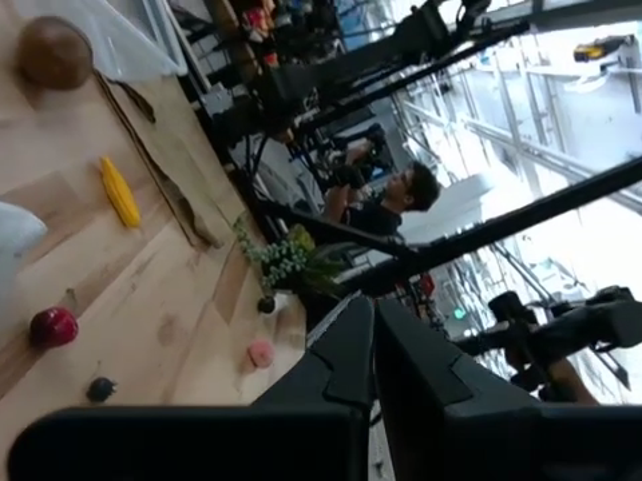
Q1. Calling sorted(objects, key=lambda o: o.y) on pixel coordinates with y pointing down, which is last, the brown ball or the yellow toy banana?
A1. the yellow toy banana

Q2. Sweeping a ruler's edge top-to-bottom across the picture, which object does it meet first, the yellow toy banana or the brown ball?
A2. the brown ball

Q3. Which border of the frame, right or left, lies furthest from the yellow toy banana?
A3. right

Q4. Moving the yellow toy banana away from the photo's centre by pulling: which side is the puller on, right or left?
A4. left

